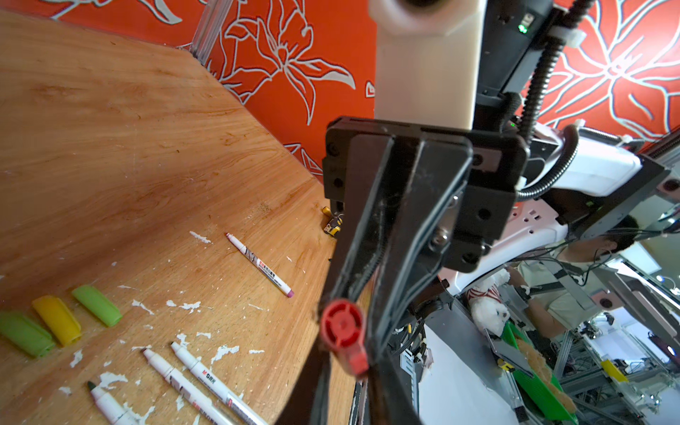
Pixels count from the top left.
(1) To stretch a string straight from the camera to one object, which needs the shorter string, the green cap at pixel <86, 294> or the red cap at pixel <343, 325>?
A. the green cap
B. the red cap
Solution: B
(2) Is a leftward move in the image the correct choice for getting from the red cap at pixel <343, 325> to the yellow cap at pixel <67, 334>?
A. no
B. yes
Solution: B
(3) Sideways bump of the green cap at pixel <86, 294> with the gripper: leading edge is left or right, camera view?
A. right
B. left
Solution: B
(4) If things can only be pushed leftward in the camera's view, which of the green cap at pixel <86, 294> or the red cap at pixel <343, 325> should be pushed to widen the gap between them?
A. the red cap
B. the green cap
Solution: B
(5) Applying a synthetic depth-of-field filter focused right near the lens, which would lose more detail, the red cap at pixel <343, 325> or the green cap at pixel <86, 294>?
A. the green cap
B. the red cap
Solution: A
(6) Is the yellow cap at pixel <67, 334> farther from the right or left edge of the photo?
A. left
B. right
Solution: B
